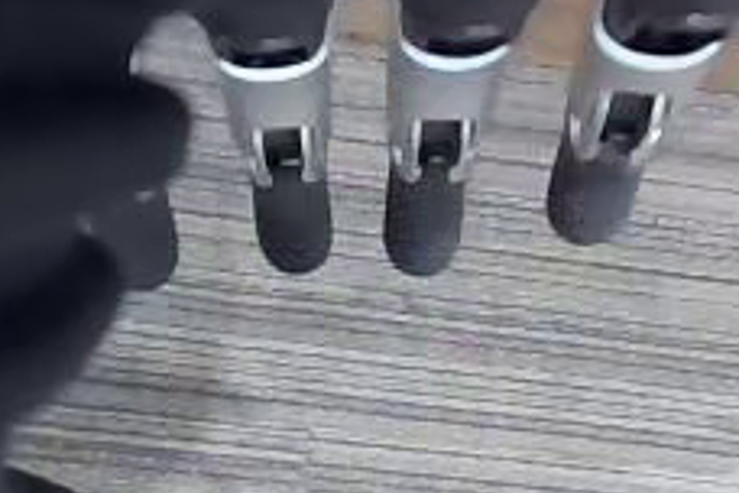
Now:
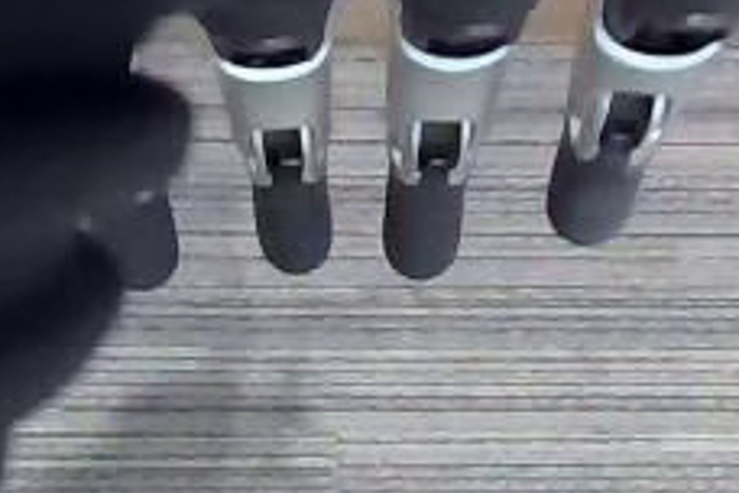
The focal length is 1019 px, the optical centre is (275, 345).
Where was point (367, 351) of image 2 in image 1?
[350, 352]
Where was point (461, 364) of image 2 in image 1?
[443, 375]
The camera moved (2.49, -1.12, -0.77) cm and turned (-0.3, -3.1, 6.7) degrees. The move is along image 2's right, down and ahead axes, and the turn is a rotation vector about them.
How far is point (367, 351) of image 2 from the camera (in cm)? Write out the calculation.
Same point in image 1: (350, 352)
Lens distortion: small
Without the rotation = (350, 352) rotated by (0.3, 3.1, -6.7) degrees = (406, 335)
Disparity in x = 406 - 367 = 39 px
Pixels from centre = 406 - 275 = 131 px
Depth = (focal length * move right - pixels from centre * move ahead) / disparity = (1019 * 2.49 - 131 * (-0.77)) / 39 = (2537.31 - (-100.87)) / 39 = 2638.18 / 39 = 67.6 cm
